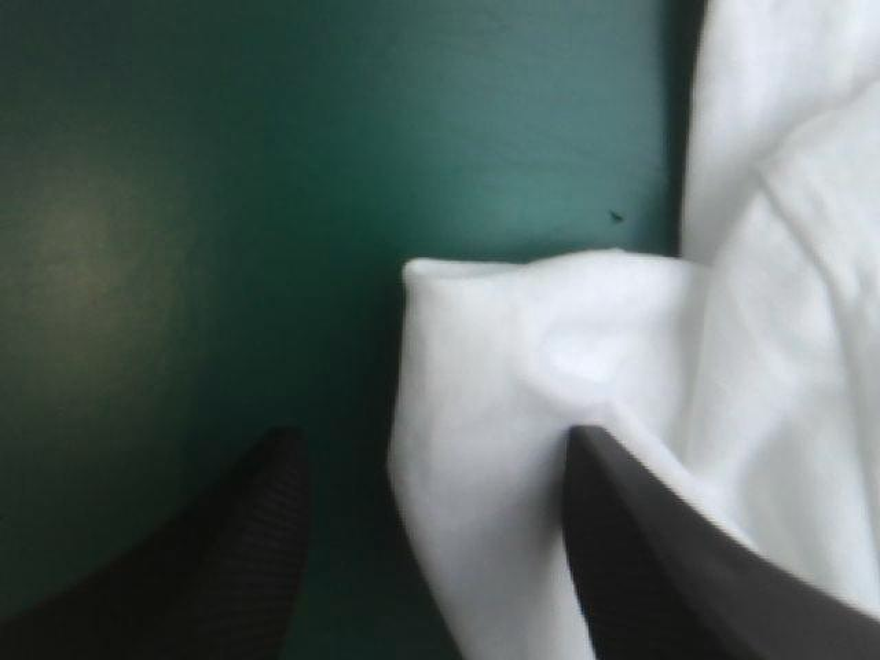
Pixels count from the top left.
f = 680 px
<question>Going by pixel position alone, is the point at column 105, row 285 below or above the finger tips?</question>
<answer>The point at column 105, row 285 appears above the finger tips in the image.</answer>
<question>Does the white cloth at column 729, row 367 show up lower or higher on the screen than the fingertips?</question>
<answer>The white cloth at column 729, row 367 is higher in the image.</answer>
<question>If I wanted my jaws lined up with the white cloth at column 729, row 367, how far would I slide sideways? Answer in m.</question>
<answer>Approximately 0.052 m to the right.</answer>
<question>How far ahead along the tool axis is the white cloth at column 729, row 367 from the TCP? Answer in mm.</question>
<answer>The white cloth at column 729, row 367 is 10 mm ahead.</answer>
